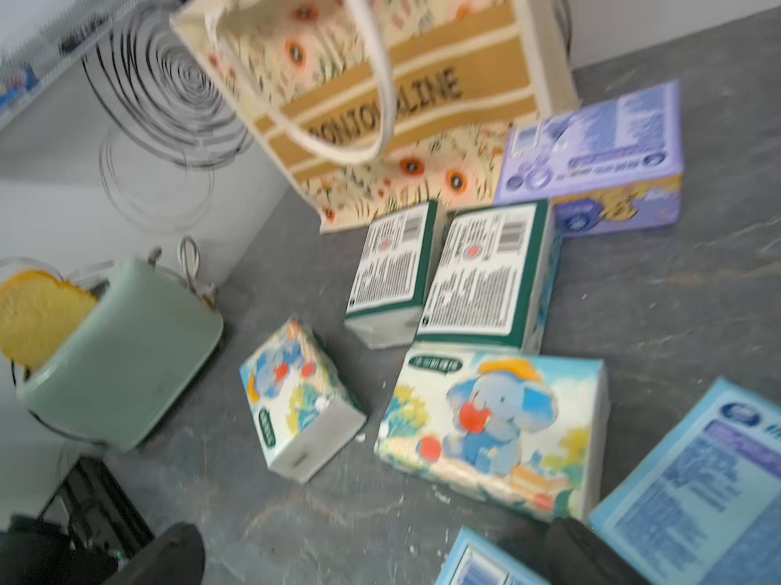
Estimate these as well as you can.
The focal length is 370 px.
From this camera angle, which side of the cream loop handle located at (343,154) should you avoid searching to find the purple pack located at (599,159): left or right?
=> left
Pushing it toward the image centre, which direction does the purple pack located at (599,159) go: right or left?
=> left
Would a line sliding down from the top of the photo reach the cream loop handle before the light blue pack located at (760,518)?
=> yes
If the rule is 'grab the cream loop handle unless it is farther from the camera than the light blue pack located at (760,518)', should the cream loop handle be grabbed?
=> no
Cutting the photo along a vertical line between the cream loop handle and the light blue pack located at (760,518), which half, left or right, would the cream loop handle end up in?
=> left
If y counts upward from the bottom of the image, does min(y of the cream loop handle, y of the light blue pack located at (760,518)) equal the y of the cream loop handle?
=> no
